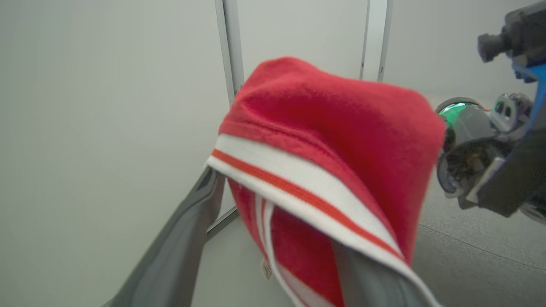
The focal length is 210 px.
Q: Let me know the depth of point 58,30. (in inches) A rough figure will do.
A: 13 in
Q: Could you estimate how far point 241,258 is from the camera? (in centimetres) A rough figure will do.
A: 67 cm
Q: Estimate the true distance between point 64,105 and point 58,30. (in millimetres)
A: 130 mm
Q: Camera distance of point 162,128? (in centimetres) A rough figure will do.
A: 51 cm
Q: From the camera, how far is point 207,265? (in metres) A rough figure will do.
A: 0.66 m
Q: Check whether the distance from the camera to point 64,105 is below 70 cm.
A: yes
